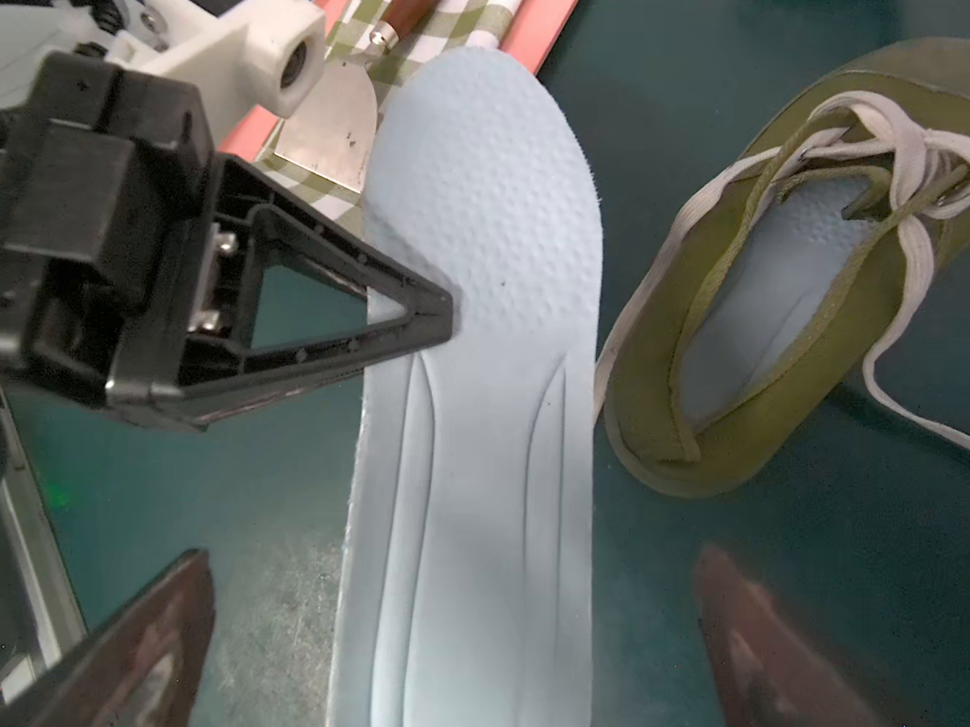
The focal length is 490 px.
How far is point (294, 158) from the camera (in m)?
0.372
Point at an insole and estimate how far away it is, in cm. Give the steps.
Pixel: (493, 230)
Edges: (363, 395), (590, 411)
Span in pixels = sqrt((590 - 363)^2 + (411 - 395)^2) = 228 px
Physical span: about 6.5 cm
Depth = focal length * physical span / span in pixels = 490 * 6.5 / 228 = 14.0 cm
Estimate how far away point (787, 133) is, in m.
0.257
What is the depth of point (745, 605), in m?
0.080
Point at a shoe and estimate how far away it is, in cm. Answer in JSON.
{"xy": [781, 292], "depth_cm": 24.5}
